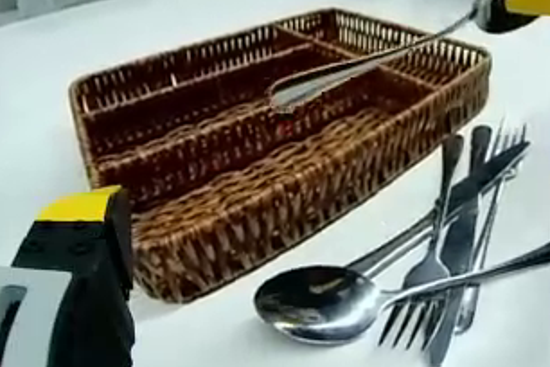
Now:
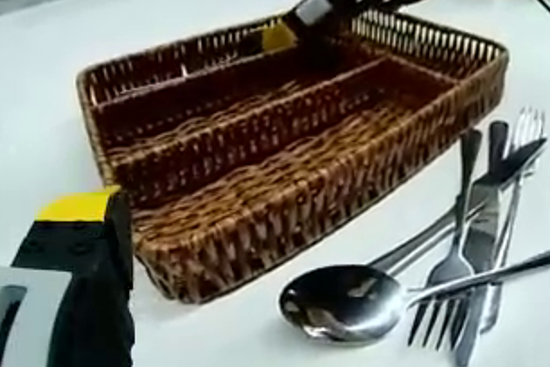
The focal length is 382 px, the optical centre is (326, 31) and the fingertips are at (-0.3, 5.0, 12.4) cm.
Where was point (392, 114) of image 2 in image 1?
[376, 120]
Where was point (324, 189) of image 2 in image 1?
[300, 193]
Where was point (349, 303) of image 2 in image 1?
[322, 303]
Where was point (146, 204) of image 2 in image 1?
[134, 207]
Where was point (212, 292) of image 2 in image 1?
[194, 292]
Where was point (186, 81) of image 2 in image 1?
[174, 90]
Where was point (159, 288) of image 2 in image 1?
[143, 287]
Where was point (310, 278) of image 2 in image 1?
[285, 278]
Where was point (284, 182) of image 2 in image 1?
[266, 187]
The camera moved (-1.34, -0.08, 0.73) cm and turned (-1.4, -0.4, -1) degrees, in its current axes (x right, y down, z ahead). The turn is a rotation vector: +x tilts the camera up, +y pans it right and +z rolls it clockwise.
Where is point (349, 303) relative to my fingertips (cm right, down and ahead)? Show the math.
Same point in image 1: (322, 303)
Lens distortion: too large to triangulate
Depth ~ 14.4 cm
Right of the camera ~ 1.1 cm
Down from the camera ~ 12.6 cm
From the fingertips = (right, down, depth) - fingertips = (1.1, 12.6, 14.4) - (-0.3, 5.0, 12.4) = (1.4, 7.6, 2.0) cm
If I closed now, would that point be between the fingertips? no
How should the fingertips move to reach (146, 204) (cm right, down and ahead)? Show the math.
Same point in image 1: (134, 207)
Lens distortion: too large to triangulate
Depth ~ 21.1 cm
Right of the camera ~ -11.8 cm
Down from the camera ~ 11.3 cm
From the fingertips = (right, down, depth) - fingertips = (-11.8, 11.3, 21.1) - (-0.3, 5.0, 12.4) = (-11.5, 6.3, 8.7) cm
If I closed now, would that point be between the fingertips? no
